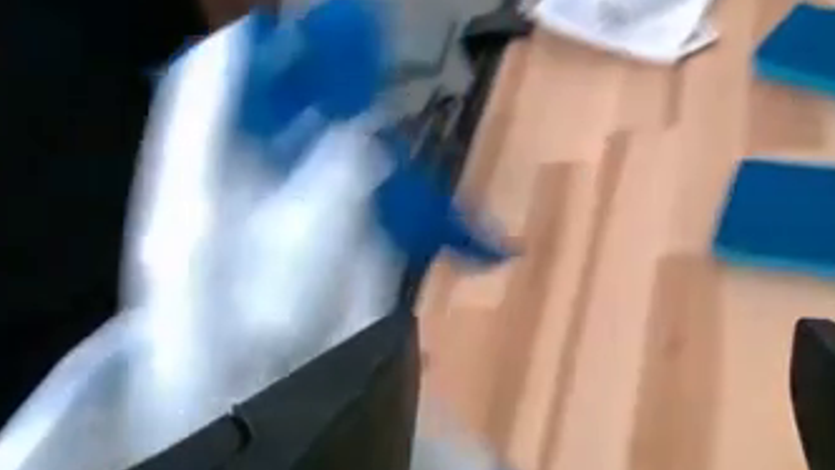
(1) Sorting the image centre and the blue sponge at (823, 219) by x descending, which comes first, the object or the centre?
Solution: the object
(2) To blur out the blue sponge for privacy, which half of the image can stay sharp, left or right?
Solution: left
